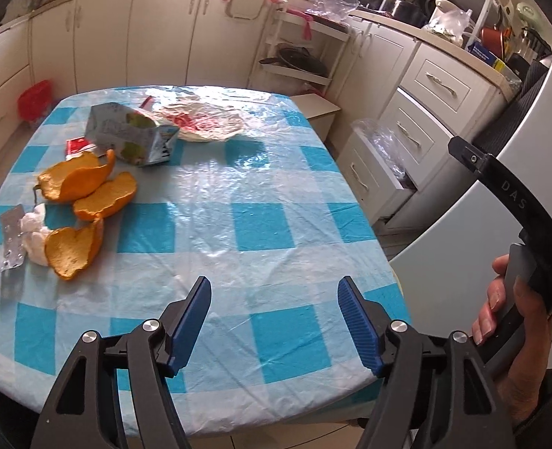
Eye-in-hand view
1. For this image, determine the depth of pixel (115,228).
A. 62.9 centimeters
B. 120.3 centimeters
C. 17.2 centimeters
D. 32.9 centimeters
C. 17.2 centimeters
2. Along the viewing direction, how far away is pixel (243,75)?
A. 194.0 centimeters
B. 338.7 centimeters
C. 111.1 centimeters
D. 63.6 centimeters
C. 111.1 centimeters
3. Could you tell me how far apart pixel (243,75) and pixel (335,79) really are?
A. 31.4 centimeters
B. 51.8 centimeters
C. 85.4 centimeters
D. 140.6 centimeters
B. 51.8 centimeters
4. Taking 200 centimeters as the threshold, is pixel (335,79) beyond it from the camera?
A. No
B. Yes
A. No
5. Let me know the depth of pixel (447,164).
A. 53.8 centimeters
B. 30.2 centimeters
A. 53.8 centimeters
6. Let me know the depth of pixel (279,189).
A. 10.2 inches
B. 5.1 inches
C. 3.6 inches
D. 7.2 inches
A. 10.2 inches
